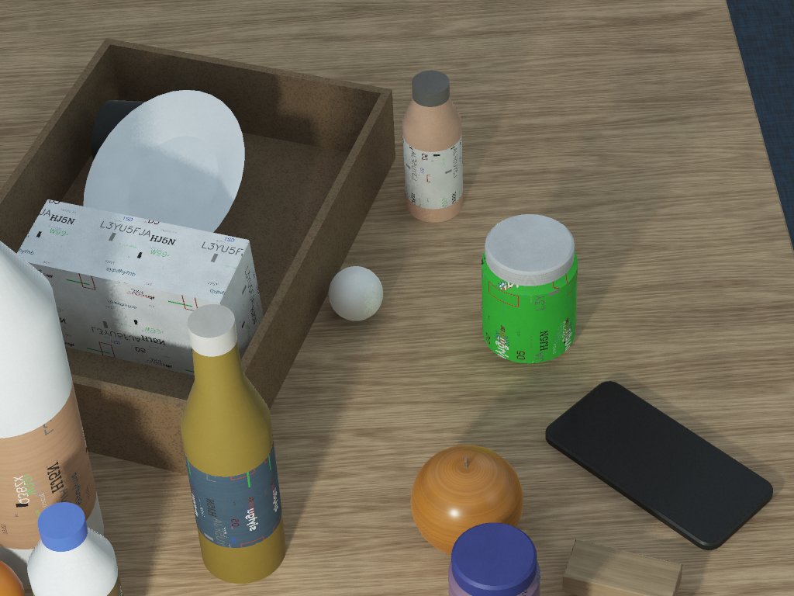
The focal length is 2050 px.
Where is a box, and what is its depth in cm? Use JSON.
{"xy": [139, 282], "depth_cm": 151.1}
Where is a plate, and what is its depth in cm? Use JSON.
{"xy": [170, 162], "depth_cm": 165.7}
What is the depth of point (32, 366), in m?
1.305
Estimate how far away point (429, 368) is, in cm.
157.8
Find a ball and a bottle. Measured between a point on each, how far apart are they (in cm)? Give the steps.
Ball: at (355, 293), depth ≈ 158.7 cm
Bottle: at (433, 150), depth ≈ 164.1 cm
Difference in the image plane ≈ 13.0 cm
Depth difference = 164.1 − 158.7 = 5.4 cm
Distance = √(difference in the image plane² + depth difference²) = √(13.0² + 5.4²) = 14.1 cm
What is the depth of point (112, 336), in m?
1.572
